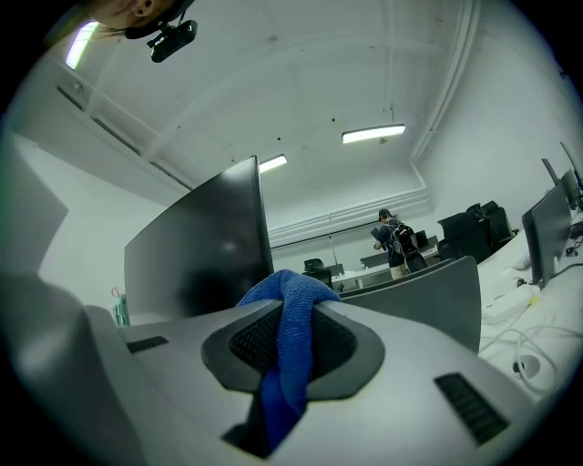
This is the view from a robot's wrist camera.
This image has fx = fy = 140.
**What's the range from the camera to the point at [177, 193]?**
240.8 centimeters

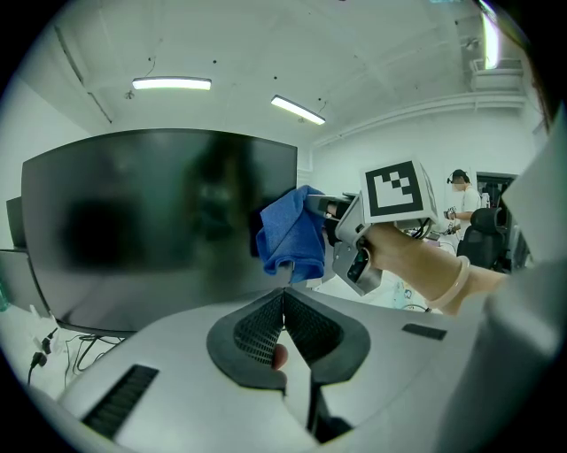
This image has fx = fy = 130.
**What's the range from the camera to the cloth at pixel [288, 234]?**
21.3 centimeters

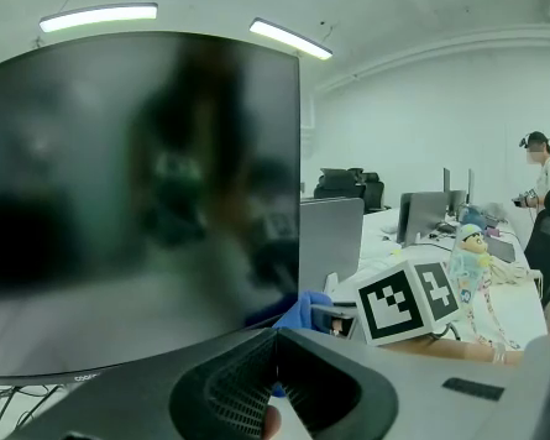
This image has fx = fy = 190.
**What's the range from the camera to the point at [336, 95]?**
303.1 centimeters

